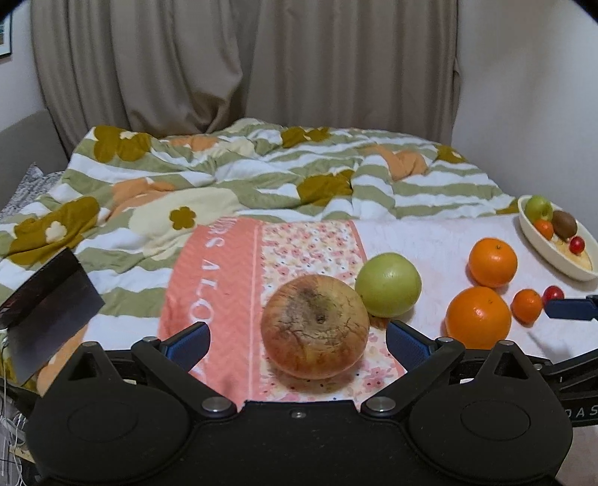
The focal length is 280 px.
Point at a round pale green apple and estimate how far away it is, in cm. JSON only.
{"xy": [388, 284], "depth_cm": 20.7}
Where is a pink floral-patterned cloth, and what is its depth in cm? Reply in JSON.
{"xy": [310, 247], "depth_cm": 29.9}
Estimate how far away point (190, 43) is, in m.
0.839
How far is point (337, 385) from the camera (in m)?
0.186
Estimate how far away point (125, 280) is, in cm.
51.1
